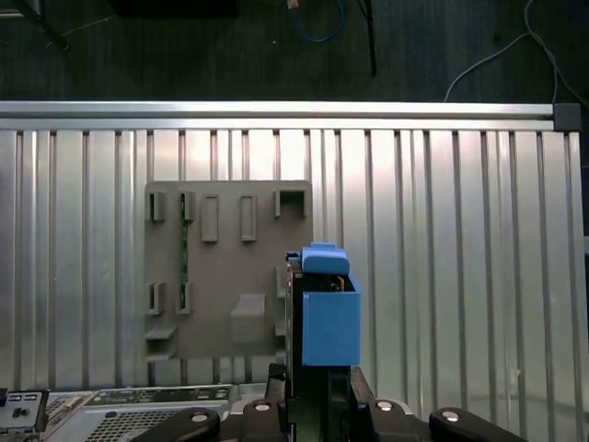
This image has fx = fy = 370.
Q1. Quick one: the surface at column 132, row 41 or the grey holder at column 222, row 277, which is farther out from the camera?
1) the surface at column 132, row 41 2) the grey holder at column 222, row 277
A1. 1

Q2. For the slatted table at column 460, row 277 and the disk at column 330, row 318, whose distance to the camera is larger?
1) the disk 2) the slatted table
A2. 2

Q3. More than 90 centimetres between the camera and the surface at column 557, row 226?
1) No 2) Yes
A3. 1

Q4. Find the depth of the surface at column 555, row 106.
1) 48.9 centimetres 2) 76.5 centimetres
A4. 1

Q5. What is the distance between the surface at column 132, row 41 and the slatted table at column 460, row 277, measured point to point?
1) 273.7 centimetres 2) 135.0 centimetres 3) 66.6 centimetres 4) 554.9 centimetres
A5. 2

